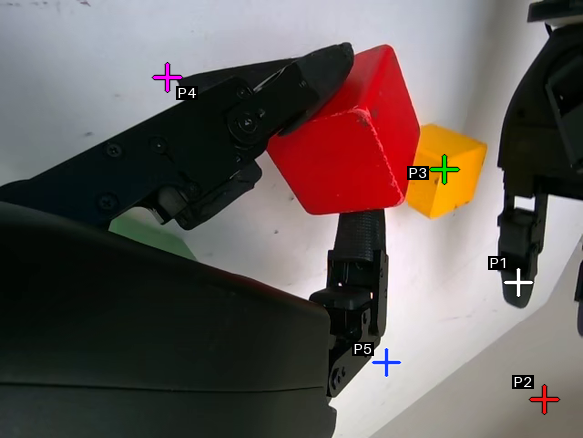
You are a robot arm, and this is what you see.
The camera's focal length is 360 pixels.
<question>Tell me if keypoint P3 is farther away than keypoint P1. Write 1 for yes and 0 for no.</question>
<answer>0</answer>
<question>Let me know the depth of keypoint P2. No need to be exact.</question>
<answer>32 inches.</answer>
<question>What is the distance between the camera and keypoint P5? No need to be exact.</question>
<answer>19 inches.</answer>
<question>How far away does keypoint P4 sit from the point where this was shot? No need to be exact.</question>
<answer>6 inches.</answer>
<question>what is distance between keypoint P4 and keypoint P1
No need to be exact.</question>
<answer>12 inches.</answer>
